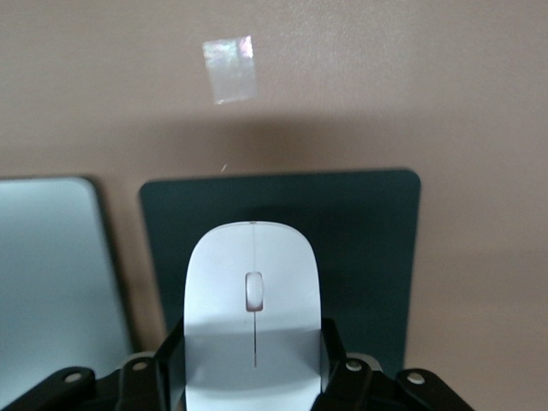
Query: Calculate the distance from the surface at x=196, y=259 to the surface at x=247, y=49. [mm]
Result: about 107mm
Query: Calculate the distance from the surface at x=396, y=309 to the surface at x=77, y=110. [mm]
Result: about 222mm
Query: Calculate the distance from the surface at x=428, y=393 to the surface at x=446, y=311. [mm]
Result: about 136mm
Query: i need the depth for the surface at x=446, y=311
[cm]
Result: about 21.6cm
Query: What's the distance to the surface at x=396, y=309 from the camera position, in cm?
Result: about 21.5cm
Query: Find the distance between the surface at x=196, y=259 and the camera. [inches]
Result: about 5.5in
